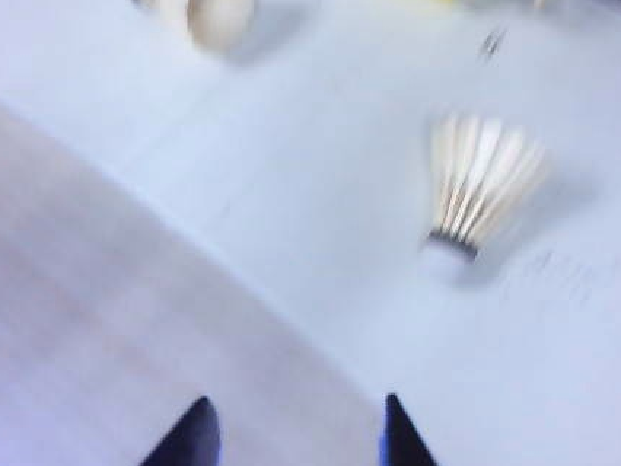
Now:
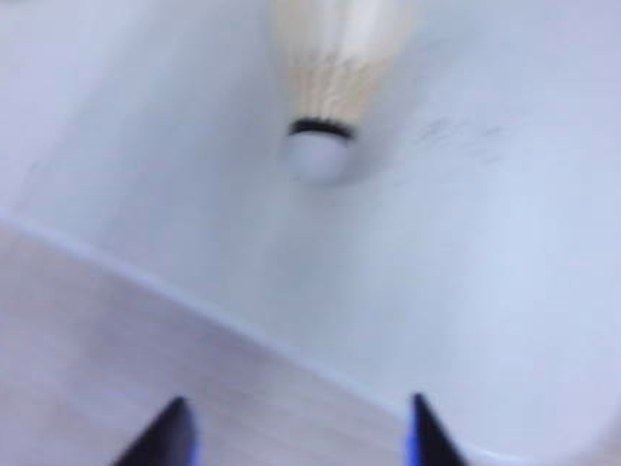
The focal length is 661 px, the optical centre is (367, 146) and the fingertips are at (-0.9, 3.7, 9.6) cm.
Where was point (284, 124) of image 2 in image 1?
[426, 227]
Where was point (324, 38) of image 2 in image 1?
[474, 171]
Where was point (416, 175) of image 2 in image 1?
[518, 296]
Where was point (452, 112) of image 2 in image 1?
[561, 250]
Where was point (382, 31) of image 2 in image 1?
[520, 177]
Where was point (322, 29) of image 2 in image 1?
[474, 164]
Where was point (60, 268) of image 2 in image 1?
[220, 288]
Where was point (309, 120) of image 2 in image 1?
[446, 231]
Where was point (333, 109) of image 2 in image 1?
[466, 227]
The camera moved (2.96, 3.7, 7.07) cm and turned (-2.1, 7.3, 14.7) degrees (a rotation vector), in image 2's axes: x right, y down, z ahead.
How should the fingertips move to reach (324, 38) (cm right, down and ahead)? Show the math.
In image 1: (474, 171)
Lens distortion: small
Corrected for the turn = (474, 171) rotated by (2.1, -7.3, -14.7) degrees = (389, 130)
Shift in y = 130 − 38 = 92 px
Pixels from centre = 130 − 146 = -16 px
Depth = (focal length × move down − pixels from centre × move ahead) ÷ shift = (661 × 3.7 − (-16) × 7.07) ÷ 92 = (2445.7 − (-113.12)) ÷ 92 = 2558.82 ÷ 92 = 27.8 cm
Right of the camera = (x − centre x) × depth ÷ focal length = (324 − 367) × 27.8 ÷ 661 = -1.8 cm
Down from the camera = (y − centre y) × depth ÷ focal length = (38 − 146) × 27.8 ÷ 661 = -4.5 cm
Offset = (right, down, depth) − fingertips = (-1.8, -4.5, 27.8) − (-0.9, 3.7, 9.6) = (-0.9, -8.2, 18.2) cm
Would closing now pinch that exact spot? no
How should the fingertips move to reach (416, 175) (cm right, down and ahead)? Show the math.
In image 1: (518, 296)
Lens distortion: small
Corrected for the turn = (518, 296) rotated by (2.1, -7.3, -14.7) degrees = (460, 236)
Shift in y = 236 − 175 = 61 px
Pixels from centre = 236 − 146 = 90 px
Depth = (focal length × move down − pixels from centre × move ahead) ÷ shift = (661 × 3.7 − 90 × 7.07) ÷ 61 = (2445.7 − 636.3) ÷ 61 = 1809.4 ÷ 61 = 29.7 cm
Right of the camera = (x − centre x) × depth ÷ focal length = (416 − 367) × 29.7 ÷ 661 = 2.2 cm
Down from the camera = (y − centre y) × depth ÷ focal length = (175 − 146) × 29.7 ÷ 661 = 1.3 cm
Offset = (right, down, depth) − fingertips = (2.2, 1.3, 29.7) − (-0.9, 3.7, 9.6) = (3.1, -2.4, 20.1) cm
Would closing now pinch that exact spot? no
